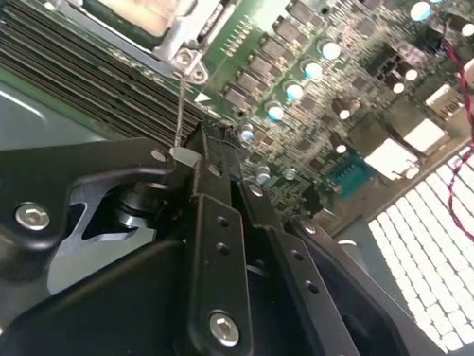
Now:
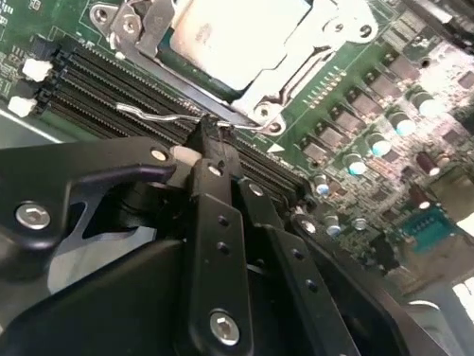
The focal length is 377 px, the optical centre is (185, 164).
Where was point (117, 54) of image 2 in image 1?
[47, 5]
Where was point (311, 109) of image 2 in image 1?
[229, 57]
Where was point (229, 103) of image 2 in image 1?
[151, 51]
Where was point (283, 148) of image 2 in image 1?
[209, 97]
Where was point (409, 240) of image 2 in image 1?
[336, 189]
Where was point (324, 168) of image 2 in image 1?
[249, 117]
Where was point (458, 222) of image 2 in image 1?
[365, 159]
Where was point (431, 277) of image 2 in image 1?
[352, 219]
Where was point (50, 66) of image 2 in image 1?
out of view
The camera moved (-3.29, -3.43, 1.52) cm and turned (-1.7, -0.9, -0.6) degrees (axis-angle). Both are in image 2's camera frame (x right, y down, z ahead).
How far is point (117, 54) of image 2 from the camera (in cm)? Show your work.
Same point in image 1: (47, 5)
Lens distortion: small
Corrected for the turn = (47, 5) rotated by (1.7, 0.9, 0.6) degrees = (54, -9)
Disparity in x = 54 - 117 = -63 px
Pixels from centre = 54 - 185 = -131 px
Depth = (focal length · move right - pixels from centre · move ahead) / disparity = (377 · (-3.29) - (-131) · 1.52) / (-63) = (-1240.33 - (-199.12)) / (-63) = -1041.21 / (-63) = 16.5 cm
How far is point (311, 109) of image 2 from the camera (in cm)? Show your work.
Same point in image 1: (229, 57)
Lens distortion: small
Corrected for the turn = (229, 57) rotated by (1.7, 0.9, 0.6) degrees = (237, 45)
Disparity in x = 237 - 311 = -74 px
Pixels from centre = 237 - 185 = 52 px
Depth = (focal length · move right - pixels from centre · move ahead) / disparity = (377 · (-3.29) - 52 · 1.52) / (-74) = (-1240.33 - 79.04) / (-74) = -1319.37 / (-74) = 17.8 cm
